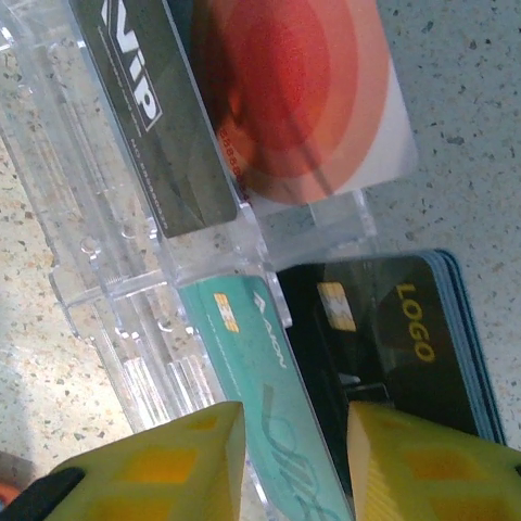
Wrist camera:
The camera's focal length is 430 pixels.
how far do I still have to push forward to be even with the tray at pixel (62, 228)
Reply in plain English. Still 9cm.
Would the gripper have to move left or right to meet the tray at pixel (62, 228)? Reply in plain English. Left, that's it.
